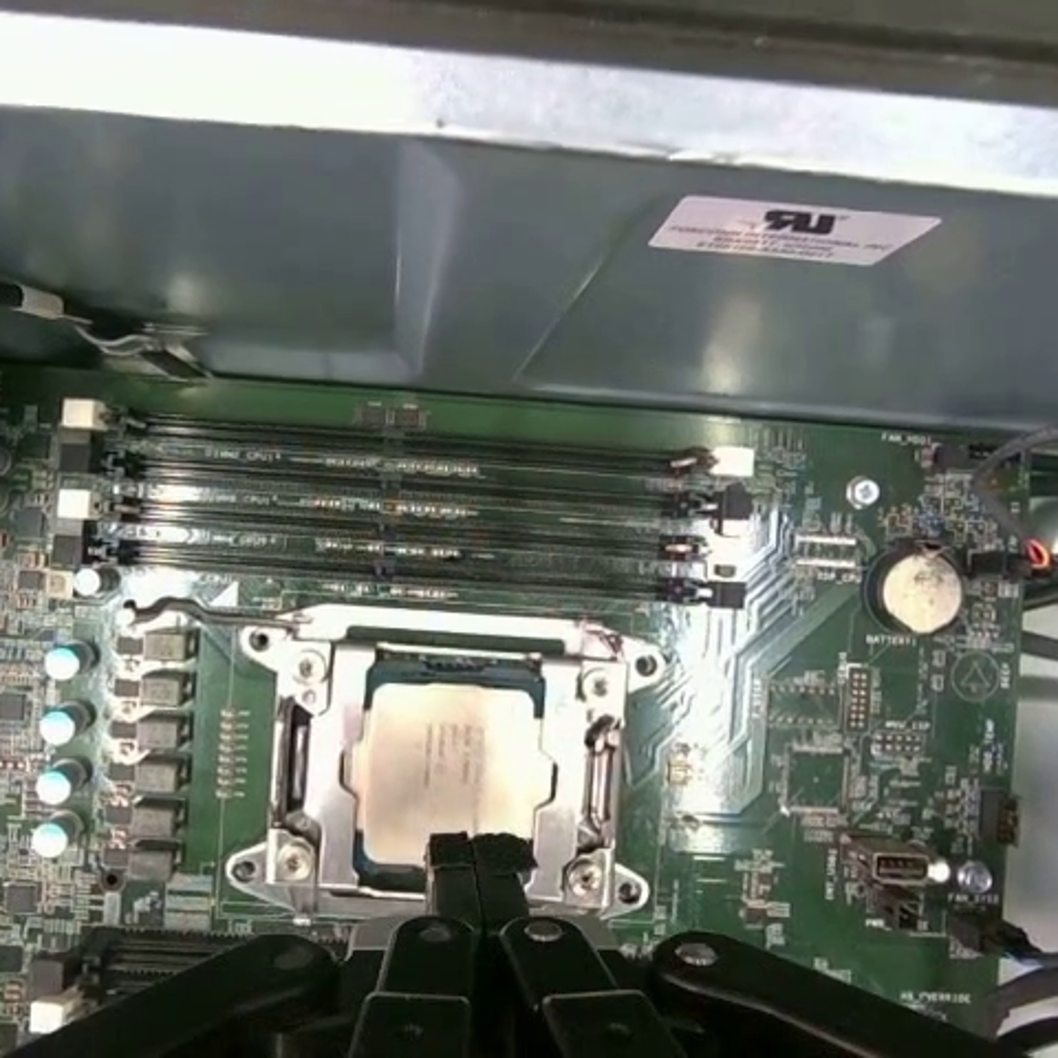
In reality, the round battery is 24 mm wide.
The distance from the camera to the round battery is 212 mm.
